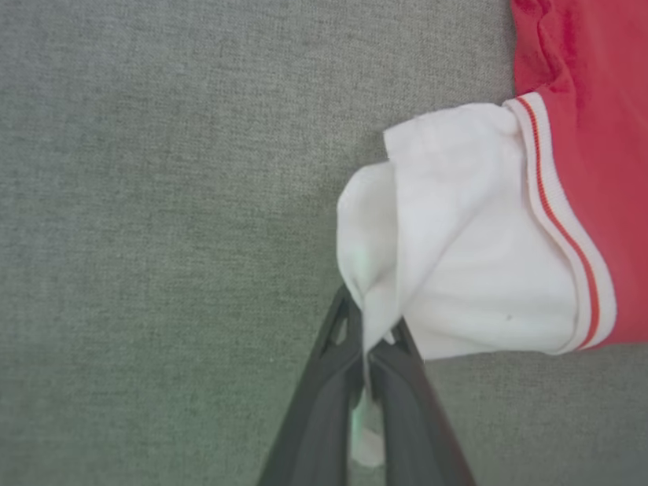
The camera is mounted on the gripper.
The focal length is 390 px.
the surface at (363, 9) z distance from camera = 0.142 metres.
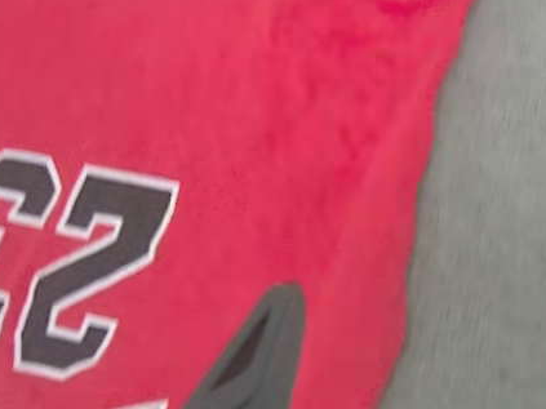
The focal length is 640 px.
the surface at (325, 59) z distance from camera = 0.264 metres.
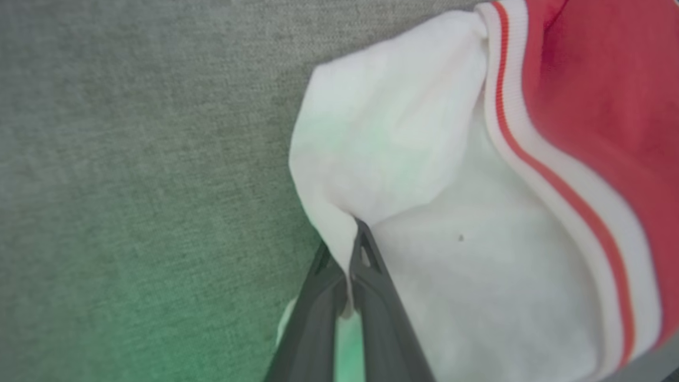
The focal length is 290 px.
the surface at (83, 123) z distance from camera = 0.073 metres.
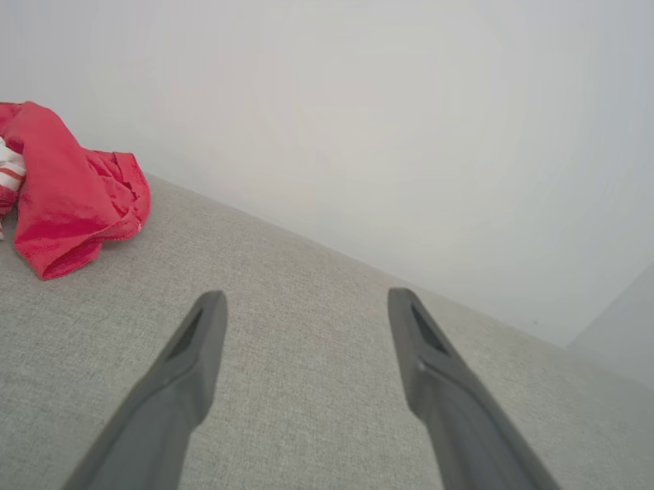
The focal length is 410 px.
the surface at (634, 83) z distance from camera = 0.558 metres.
